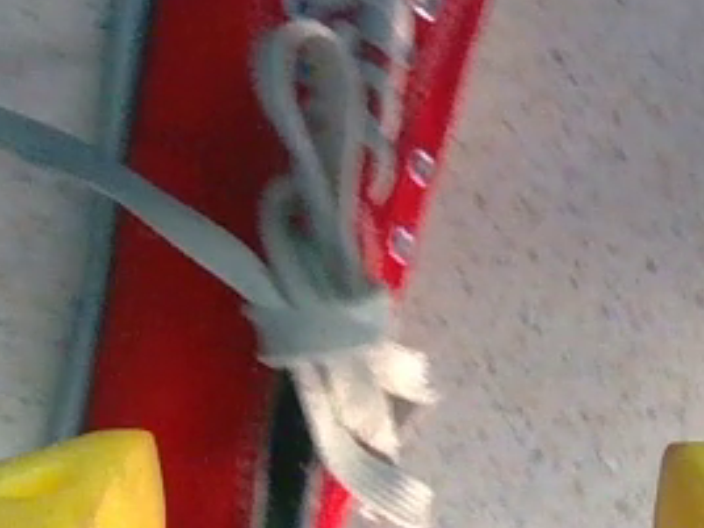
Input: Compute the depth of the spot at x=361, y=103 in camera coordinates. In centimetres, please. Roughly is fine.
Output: 21
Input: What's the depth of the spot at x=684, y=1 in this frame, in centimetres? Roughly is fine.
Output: 33
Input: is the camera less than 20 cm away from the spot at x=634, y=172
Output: no
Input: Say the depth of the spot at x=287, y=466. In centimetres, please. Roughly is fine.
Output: 22
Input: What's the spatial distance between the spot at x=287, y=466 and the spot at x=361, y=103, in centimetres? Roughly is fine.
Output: 8
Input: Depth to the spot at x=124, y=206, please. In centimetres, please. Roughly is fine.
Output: 21
